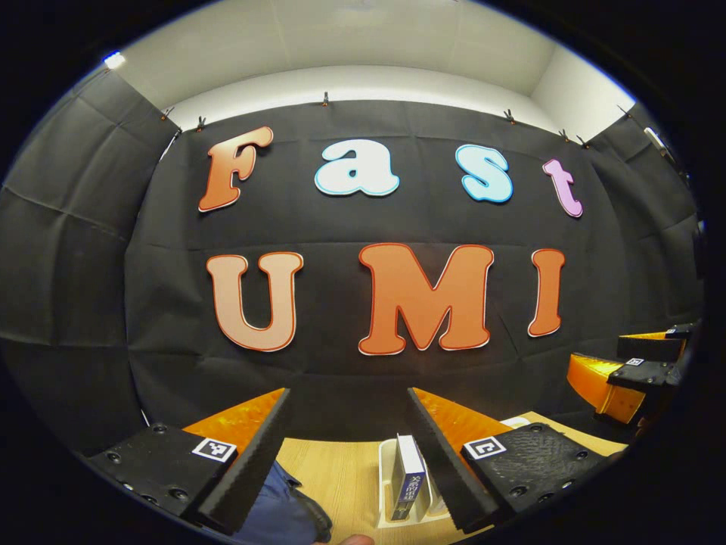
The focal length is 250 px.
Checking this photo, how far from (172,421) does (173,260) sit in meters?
0.71

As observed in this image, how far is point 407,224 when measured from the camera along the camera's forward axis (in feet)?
2.11

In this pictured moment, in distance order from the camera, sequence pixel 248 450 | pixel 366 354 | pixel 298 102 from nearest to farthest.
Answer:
1. pixel 248 450
2. pixel 366 354
3. pixel 298 102

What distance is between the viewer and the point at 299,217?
64.7cm

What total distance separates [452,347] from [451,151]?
27.00 inches

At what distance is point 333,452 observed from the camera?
1.886 ft

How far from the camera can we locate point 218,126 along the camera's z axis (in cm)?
70.3

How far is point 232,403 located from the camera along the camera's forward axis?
62.9 cm

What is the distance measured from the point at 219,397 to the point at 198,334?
0.874ft

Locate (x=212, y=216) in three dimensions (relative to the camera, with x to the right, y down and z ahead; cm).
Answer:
(-48.7, -21.0, 66.0)

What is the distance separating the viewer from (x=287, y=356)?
63.3cm

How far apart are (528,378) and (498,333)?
29.6 cm

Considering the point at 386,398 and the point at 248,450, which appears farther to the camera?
the point at 386,398

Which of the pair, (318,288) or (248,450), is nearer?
(248,450)

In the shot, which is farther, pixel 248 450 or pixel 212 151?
pixel 212 151

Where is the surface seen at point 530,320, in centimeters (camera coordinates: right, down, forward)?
(55.7, 17.4, 64.6)

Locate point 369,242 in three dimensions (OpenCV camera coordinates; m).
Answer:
(0.018, -0.090, 0.639)

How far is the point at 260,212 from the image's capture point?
0.65 metres

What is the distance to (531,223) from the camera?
660 mm

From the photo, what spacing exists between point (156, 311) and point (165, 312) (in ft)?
0.12

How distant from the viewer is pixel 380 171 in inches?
25.90

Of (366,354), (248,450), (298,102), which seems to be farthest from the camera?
(298,102)

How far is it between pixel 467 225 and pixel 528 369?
0.61m
